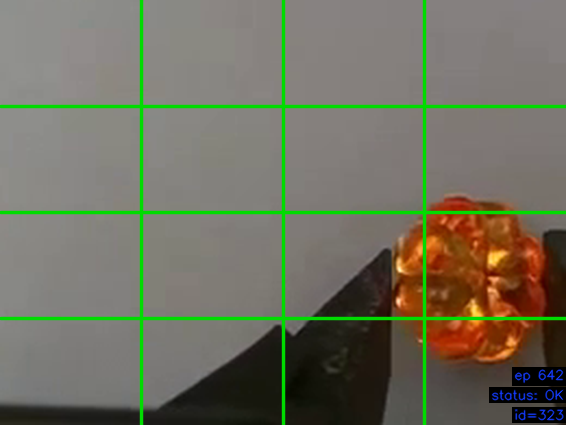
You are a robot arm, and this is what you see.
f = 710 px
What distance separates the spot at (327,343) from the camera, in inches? 2.8
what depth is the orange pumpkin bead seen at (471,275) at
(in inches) 3.7
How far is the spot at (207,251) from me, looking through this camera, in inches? 4.5
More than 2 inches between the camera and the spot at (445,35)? yes
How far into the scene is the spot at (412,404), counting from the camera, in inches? 4.2
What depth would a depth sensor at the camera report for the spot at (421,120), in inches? 4.4
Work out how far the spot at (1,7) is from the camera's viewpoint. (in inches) 5.1
